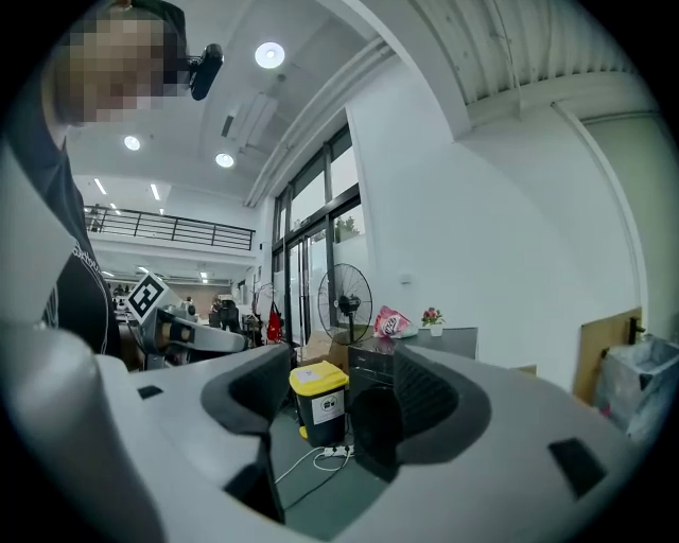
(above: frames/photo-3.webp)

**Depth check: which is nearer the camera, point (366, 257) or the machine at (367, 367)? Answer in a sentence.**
The machine at (367, 367) is nearer.

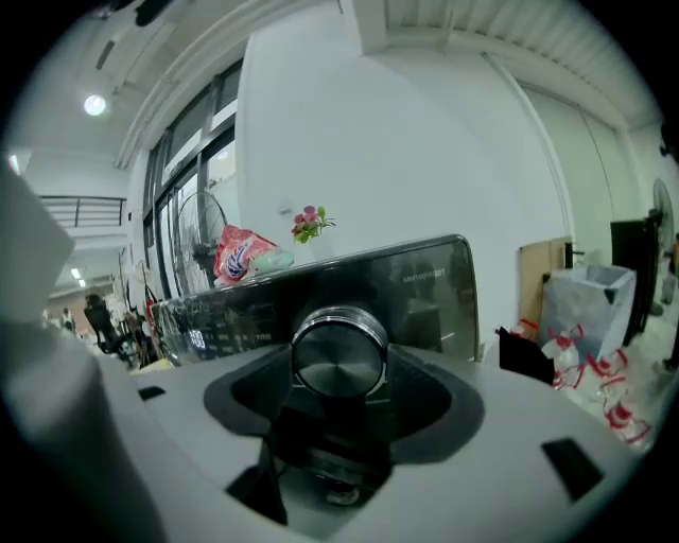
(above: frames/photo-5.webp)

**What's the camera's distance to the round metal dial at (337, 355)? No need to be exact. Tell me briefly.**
Approximately 9 cm.

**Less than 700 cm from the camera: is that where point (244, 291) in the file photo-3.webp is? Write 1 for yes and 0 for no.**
1

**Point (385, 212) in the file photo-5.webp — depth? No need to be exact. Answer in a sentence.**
Its depth is about 81 cm.

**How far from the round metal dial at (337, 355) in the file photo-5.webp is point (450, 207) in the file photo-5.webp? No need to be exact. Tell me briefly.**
Best guess: 95 cm.

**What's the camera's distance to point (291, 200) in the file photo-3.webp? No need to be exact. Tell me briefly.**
Approximately 397 cm.

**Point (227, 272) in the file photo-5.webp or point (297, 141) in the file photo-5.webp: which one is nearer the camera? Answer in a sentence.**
That's point (227, 272) in the file photo-5.webp.

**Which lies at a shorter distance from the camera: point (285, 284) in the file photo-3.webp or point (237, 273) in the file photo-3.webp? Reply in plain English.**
Point (285, 284) in the file photo-3.webp, by the look of it.

